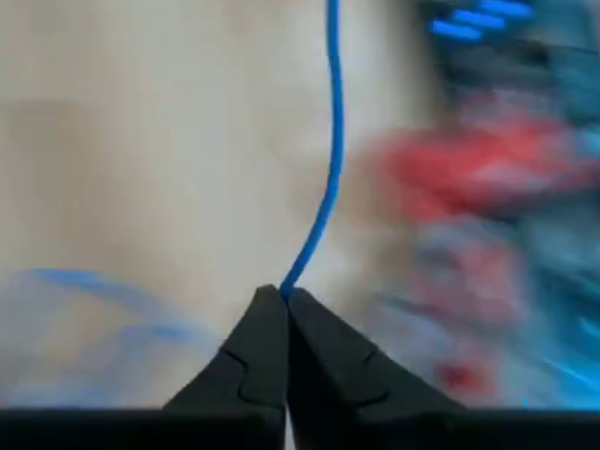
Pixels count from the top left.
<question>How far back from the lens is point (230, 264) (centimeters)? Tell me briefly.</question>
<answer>Relative to the camera, point (230, 264) sits at a depth of 23.0 centimeters.</answer>
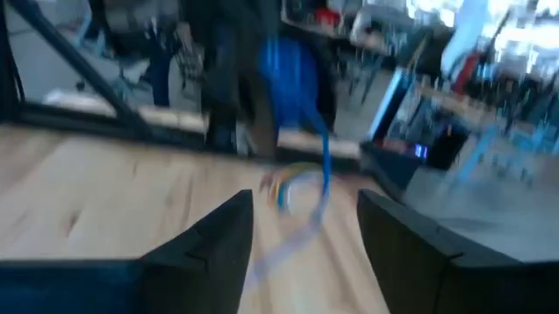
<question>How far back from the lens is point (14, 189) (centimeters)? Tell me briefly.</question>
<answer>Relative to the camera, point (14, 189) sits at a depth of 36.0 centimeters.</answer>
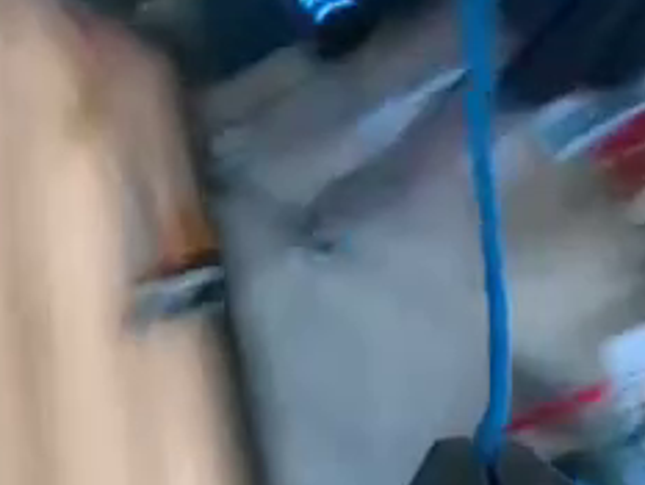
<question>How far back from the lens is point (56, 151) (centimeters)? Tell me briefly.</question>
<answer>Relative to the camera, point (56, 151) sits at a depth of 53.9 centimeters.</answer>
